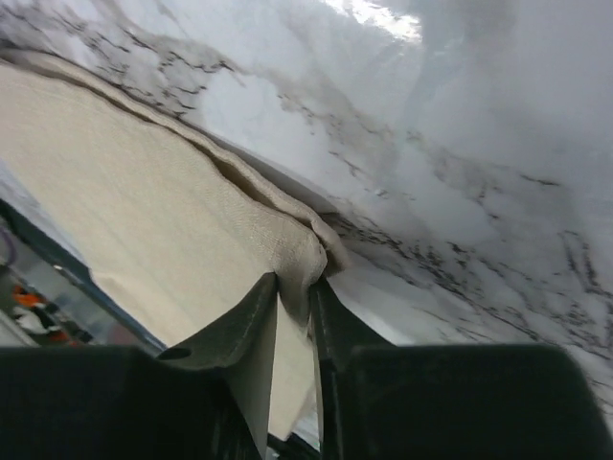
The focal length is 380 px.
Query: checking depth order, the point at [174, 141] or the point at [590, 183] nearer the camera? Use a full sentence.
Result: From the camera's viewpoint, the closer of the point at [174, 141] and the point at [590, 183] is the point at [590, 183].
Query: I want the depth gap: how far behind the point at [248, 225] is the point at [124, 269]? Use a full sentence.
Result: From the viewpoint, the point at [124, 269] is farther than the point at [248, 225] by approximately 5.7 inches.
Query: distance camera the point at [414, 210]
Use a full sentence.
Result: The estimated depth of the point at [414, 210] from the camera is 4.4 inches.
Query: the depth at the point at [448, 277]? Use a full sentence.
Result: The camera sees the point at [448, 277] at a depth of 4.8 inches.
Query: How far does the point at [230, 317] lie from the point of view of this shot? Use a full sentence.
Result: The photo places the point at [230, 317] at a depth of 3.9 inches.
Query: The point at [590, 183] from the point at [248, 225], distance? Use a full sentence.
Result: The straight-line distance between the point at [590, 183] and the point at [248, 225] is 4.6 inches.
